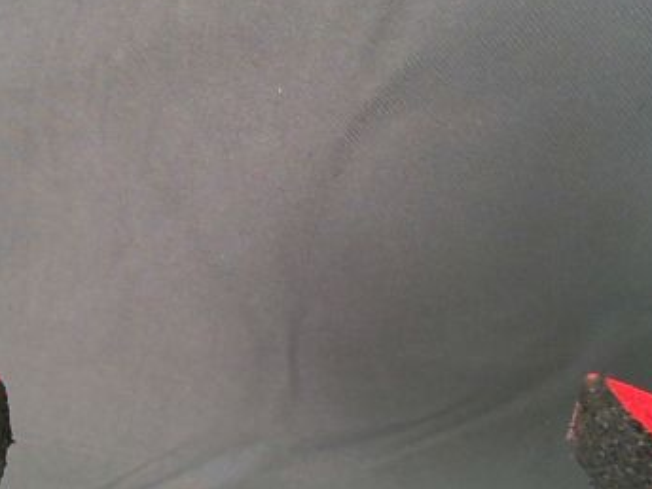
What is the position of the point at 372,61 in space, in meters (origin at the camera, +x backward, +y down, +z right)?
(-0.197, -0.049, 0.012)

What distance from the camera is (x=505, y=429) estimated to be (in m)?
0.229

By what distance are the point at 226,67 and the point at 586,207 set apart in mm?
105

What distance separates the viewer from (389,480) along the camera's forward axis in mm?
237

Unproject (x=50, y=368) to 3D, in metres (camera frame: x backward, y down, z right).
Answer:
(-0.230, 0.041, -0.090)

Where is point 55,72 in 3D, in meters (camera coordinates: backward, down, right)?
(-0.200, -0.049, -0.077)

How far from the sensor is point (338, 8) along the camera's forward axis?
7.59 inches

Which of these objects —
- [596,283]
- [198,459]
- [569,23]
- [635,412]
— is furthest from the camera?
[198,459]

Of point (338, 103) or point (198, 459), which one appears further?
point (198, 459)

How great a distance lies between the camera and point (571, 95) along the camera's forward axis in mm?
199

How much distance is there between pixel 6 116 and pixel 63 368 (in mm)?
83

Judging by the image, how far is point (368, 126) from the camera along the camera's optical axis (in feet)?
0.665

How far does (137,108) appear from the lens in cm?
20.2

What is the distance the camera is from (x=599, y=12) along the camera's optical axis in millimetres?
192

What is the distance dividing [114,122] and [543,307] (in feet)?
0.436

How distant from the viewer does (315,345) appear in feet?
0.734

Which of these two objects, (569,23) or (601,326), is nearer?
(569,23)

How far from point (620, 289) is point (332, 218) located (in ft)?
0.269

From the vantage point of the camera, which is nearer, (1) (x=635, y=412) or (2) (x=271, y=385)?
(1) (x=635, y=412)

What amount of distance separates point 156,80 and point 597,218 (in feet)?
0.415

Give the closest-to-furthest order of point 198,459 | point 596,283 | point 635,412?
point 635,412 < point 596,283 < point 198,459

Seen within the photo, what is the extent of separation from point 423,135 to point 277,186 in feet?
0.139

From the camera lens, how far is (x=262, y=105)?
202 millimetres
